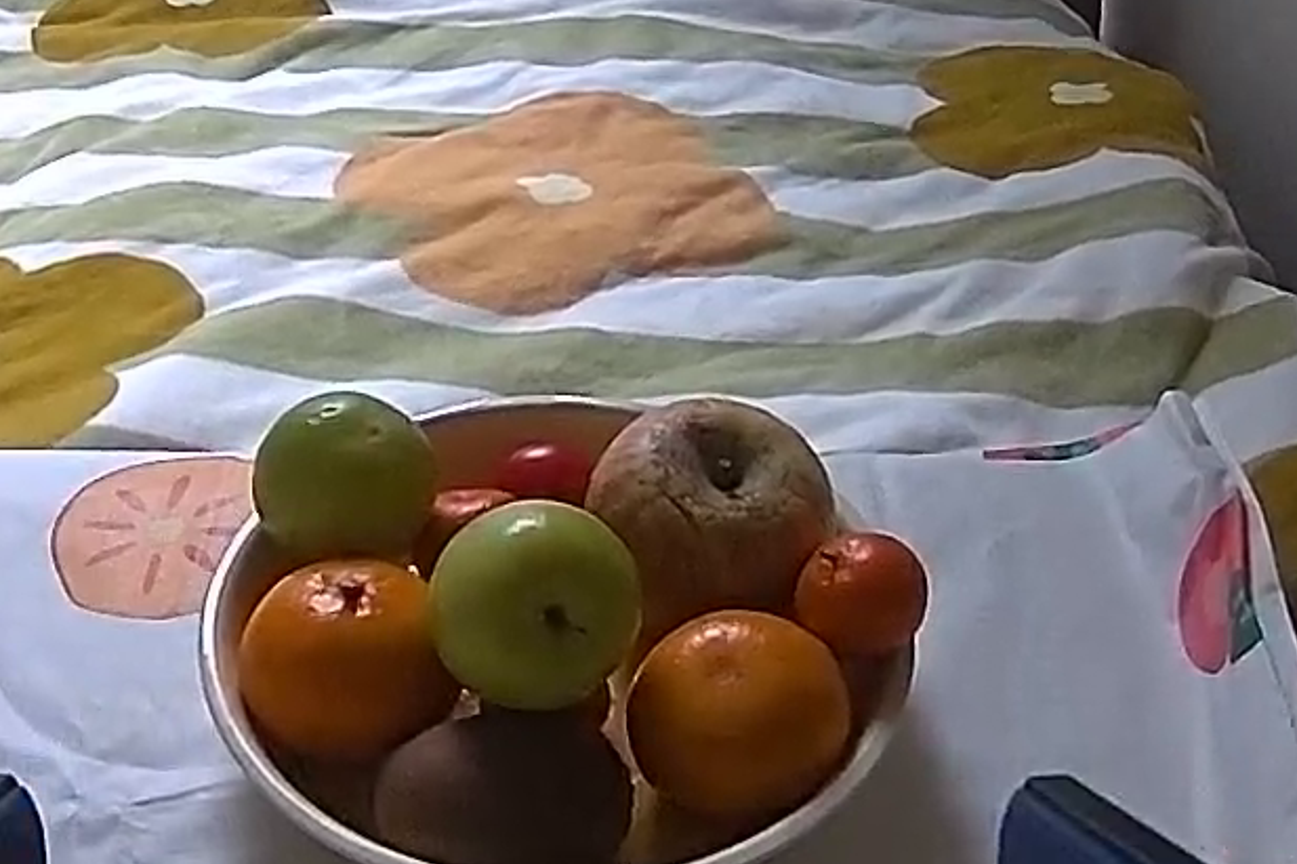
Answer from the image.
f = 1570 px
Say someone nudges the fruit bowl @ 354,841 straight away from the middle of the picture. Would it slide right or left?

Left

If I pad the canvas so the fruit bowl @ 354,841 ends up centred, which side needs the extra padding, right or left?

Left

